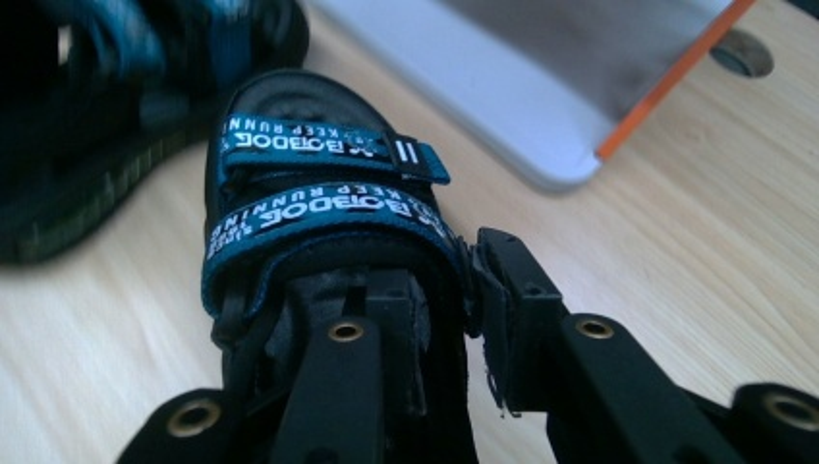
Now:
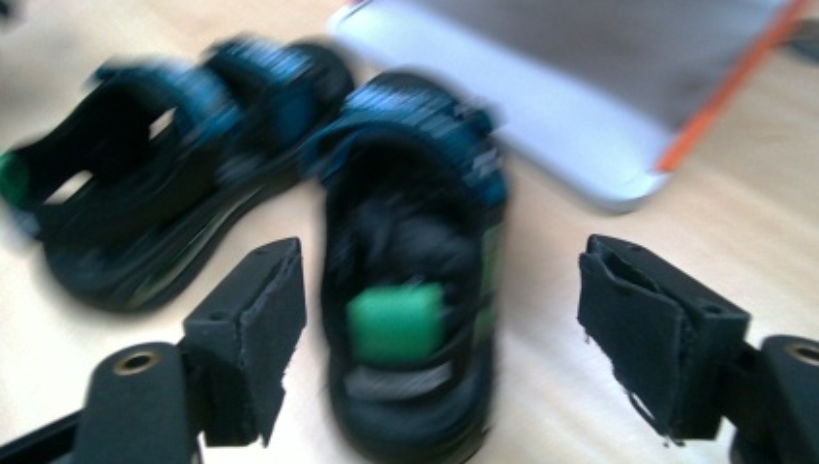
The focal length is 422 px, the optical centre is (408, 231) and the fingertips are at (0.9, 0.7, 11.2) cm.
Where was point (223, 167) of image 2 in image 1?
[142, 104]
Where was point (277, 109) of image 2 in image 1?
[214, 43]
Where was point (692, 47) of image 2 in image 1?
[638, 42]
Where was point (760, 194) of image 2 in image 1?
[679, 187]
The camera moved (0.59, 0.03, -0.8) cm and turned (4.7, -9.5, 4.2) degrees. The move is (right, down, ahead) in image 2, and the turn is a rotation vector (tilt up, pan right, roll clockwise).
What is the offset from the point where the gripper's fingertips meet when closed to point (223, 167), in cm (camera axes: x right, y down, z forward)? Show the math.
Match in image 1: (142, 104)
Lens distortion: small
Without the rotation = (142, 104) rotated by (-4.7, 9.5, -4.2) degrees = (229, 165)
Shift in x = 229 − 223 = 6 px, too small to triangulate
Estimated depth ≈ 20.4 cm
Right of the camera = (x − centre x) × depth ÷ focal length = (223 − 408) × 20.4 ÷ 422 = -8.9 cm
Down from the camera = (y − centre y) × depth ÷ focal length = (167 − 231) × 20.4 ÷ 422 = -3.1 cm
From the fingertips = (right, down, depth) − fingertips = (-8.9, -3.1, 20.4) − (0.9, 0.7, 11.2) = (-9.8, -3.8, 9.2) cm
If I closed now, would that point be between the fingertips? no
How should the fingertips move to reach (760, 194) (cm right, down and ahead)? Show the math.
Match in image 1: (679, 187)
Lens distortion: small
Without the rotation = (679, 187) rotated by (-4.7, 9.5, -4.2) degrees = (785, 193)
Shift in x = 785 − 760 = 25 px
Pixels from centre = 785 − 408 = 377 px
Depth = (focal length × move right − pixels from centre × move ahead) ÷ shift = (422 × 0.59 − 377 × (-0.8)) ÷ 25 = (248.98 − (-301.6)) ÷ 25 = 550.58 ÷ 25 = 22.0 cm
Right of the camera ≈ 18.6 cm
Down from the camera ≈ -2.0 cm
From the fingertips = (right, down, depth) − fingertips = (18.6, -2.0, 22.0) − (0.9, 0.7, 11.2) = (17.7, -2.7, 10.8) cm
If I closed now, would that point be between the fingertips? no
